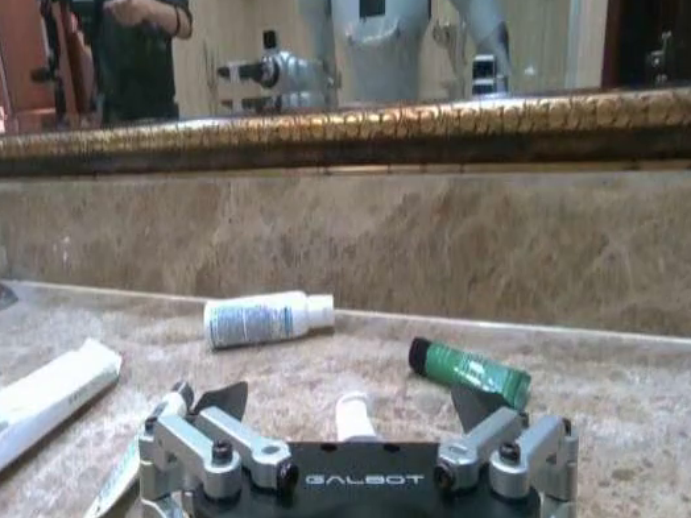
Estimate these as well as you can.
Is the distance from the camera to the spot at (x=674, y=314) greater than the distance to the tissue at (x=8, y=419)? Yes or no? Yes.
